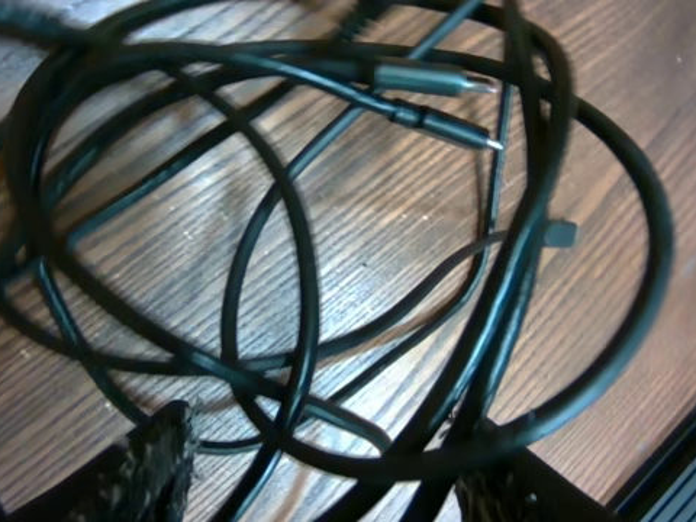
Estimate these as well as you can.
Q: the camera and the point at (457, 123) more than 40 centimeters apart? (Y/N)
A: N
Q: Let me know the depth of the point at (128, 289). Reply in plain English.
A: Its depth is about 14.5 centimeters.
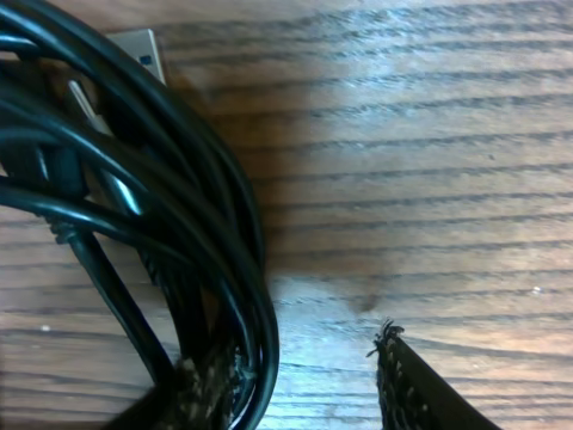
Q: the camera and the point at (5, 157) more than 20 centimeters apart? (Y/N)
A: N
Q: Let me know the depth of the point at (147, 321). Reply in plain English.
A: Its depth is about 10.7 centimeters.
